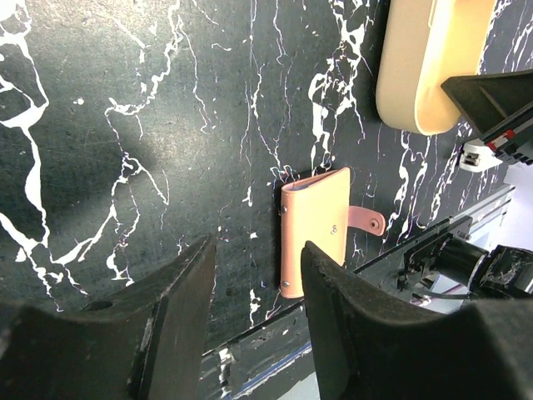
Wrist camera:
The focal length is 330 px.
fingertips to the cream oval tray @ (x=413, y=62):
0.200 meters
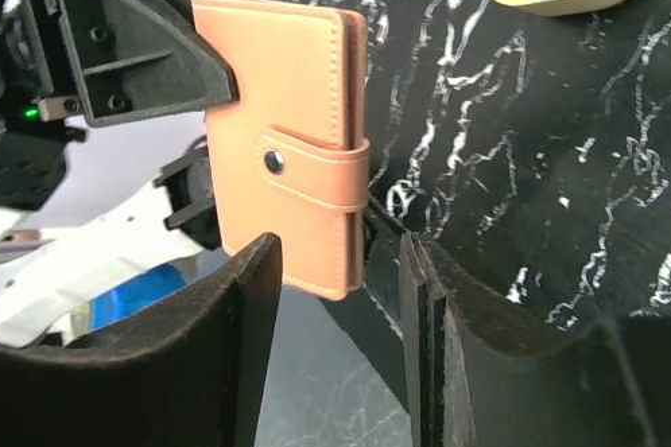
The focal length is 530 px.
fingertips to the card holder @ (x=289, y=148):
0.050 meters
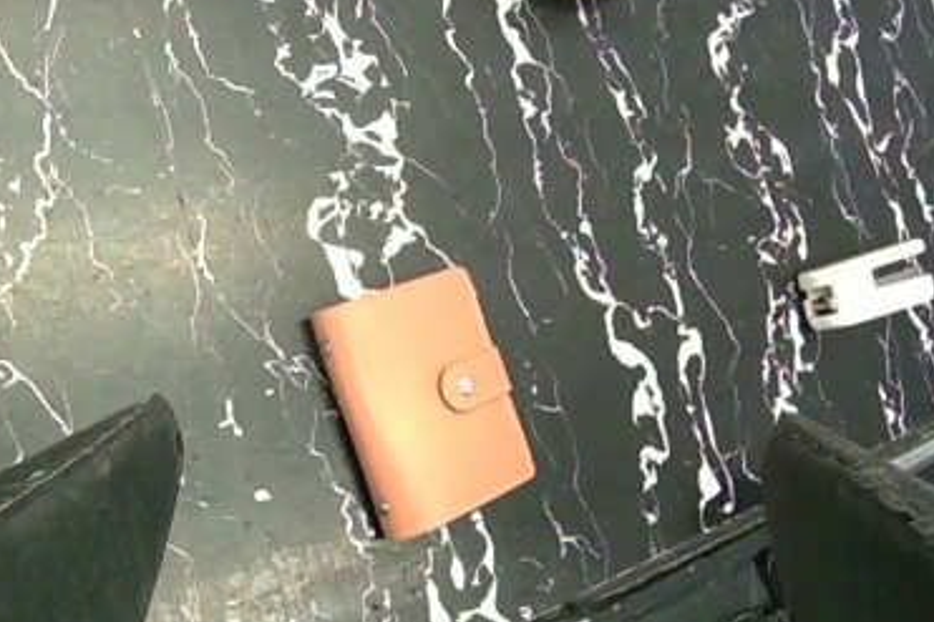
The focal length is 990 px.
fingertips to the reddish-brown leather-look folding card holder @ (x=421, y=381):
0.286 meters
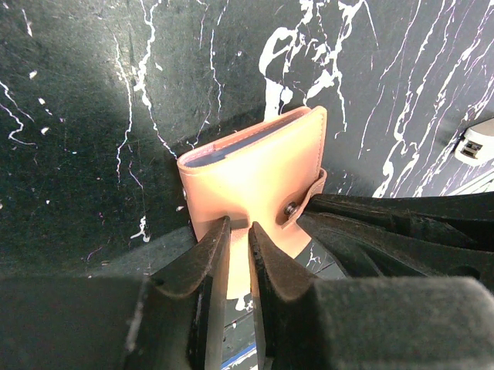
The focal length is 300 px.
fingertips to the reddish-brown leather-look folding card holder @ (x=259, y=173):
0.030 meters
